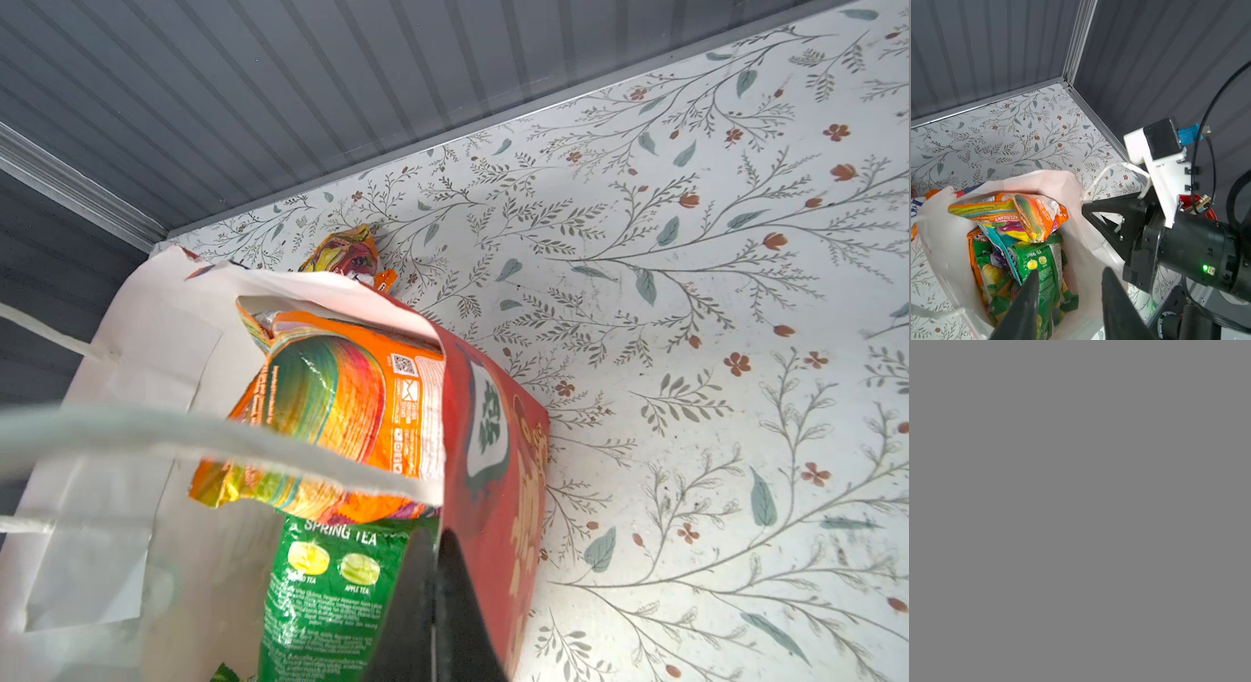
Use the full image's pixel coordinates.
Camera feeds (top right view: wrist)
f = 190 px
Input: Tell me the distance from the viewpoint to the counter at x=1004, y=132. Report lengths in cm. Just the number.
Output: 56.4
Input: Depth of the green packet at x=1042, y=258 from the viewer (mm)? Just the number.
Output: 266
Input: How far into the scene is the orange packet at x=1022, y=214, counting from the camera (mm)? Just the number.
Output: 235
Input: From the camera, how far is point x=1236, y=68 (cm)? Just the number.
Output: 41.8
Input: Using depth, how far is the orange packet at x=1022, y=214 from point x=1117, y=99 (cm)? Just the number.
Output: 56.2
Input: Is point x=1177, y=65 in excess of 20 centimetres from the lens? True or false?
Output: true
